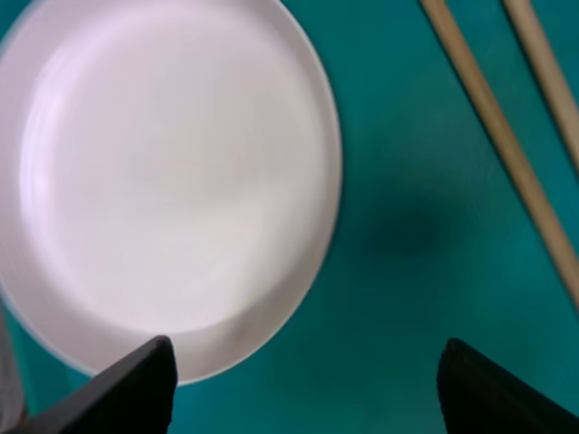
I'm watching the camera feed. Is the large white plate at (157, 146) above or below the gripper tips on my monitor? above
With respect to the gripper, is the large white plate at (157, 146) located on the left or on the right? left
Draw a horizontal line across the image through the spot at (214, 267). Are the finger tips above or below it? below
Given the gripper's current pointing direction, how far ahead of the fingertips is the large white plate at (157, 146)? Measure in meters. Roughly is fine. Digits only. 0.11
